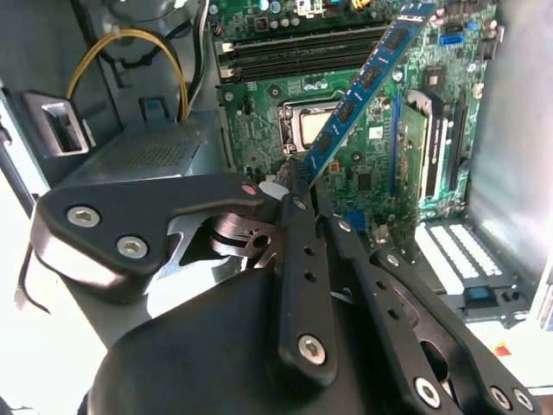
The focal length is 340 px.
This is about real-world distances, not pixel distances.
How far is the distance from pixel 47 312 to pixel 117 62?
0.293 m

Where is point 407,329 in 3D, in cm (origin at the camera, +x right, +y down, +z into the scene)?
(3.2, 3.0, 8.2)

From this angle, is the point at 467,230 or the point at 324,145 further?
the point at 467,230

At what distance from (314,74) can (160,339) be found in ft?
0.961

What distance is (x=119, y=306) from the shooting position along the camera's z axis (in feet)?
0.240

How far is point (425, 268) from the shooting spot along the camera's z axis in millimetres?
324

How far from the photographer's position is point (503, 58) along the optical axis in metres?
0.287

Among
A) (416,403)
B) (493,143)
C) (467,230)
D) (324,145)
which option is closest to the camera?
(416,403)

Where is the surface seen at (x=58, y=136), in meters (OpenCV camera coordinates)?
(-0.125, -0.039, 0.195)

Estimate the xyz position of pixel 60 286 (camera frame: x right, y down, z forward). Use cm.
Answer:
(-4.5, 1.7, 7.2)

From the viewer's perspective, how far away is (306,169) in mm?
162

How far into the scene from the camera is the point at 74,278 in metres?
0.072

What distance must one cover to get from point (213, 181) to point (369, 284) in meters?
0.057

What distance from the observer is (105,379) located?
0.176 feet

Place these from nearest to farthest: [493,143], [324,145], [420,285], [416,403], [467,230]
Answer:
[416,403]
[420,285]
[324,145]
[493,143]
[467,230]

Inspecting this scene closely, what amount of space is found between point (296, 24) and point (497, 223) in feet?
0.860

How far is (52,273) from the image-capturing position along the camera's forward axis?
0.238ft

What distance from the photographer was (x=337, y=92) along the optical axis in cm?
31.8

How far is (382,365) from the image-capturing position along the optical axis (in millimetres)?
72

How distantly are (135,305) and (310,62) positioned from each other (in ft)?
0.916

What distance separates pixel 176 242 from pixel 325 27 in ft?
0.857

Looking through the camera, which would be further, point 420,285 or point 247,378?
point 420,285

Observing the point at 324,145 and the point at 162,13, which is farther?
the point at 162,13
